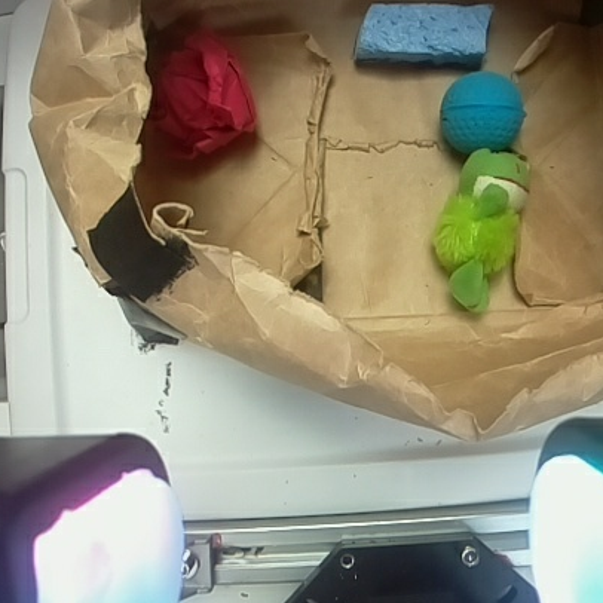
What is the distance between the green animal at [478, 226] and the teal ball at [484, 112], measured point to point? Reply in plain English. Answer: Roughly 5.3 centimetres in a straight line.
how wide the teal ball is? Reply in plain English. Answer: I'd put it at 3.9 centimetres.
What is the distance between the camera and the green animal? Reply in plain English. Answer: Around 22.3 centimetres.
